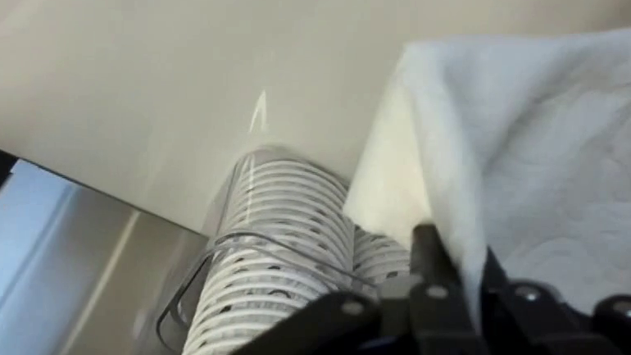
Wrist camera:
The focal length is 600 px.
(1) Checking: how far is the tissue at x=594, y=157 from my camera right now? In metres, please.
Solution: It's 0.164 m away.
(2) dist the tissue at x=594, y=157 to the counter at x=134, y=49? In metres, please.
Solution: Around 0.285 m.
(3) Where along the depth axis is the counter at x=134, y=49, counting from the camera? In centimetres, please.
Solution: 36.8 cm from the camera.
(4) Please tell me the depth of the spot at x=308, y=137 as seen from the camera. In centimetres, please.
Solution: That's 40.1 cm.
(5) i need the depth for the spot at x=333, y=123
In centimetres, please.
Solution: The depth is 39.4 cm.
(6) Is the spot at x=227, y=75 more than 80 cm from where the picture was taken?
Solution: No
